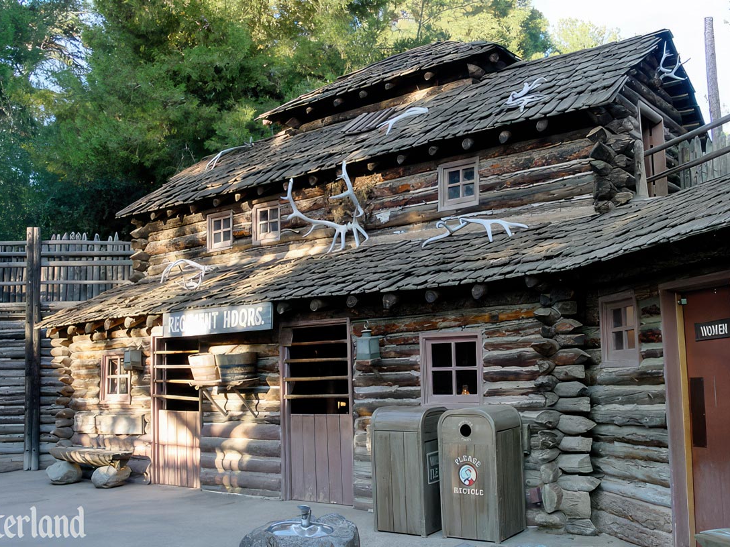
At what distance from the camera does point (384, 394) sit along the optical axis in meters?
10.2

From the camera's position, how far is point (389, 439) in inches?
343

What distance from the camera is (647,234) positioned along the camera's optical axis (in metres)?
7.24

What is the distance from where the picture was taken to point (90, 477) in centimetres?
1377

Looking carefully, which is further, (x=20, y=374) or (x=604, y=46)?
(x=20, y=374)

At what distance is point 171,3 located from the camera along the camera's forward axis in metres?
22.3

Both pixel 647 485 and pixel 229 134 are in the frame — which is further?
pixel 229 134

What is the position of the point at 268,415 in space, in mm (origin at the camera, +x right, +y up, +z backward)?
(-1513, -2229, -11642)

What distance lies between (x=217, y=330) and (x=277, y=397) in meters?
1.45

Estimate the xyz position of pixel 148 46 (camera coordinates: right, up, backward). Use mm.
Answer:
(-6770, 7105, -23108)

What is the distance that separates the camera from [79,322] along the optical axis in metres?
13.5

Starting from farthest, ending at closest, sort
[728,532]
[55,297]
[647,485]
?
[55,297] > [647,485] > [728,532]

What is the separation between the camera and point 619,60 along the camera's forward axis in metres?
10.8

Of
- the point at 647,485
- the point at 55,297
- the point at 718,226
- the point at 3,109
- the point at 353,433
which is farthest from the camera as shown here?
the point at 3,109

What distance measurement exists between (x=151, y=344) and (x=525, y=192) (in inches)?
284

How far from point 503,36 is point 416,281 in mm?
23347

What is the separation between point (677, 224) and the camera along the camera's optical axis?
6.99 meters

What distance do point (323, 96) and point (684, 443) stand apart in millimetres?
10013

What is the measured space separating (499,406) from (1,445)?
11.6m

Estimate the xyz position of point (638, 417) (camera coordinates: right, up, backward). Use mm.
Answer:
(2859, -1513, -7837)

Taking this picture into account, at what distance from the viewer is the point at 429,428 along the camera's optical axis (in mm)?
8706

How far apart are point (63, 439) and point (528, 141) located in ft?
35.2

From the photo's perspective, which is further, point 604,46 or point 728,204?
point 604,46
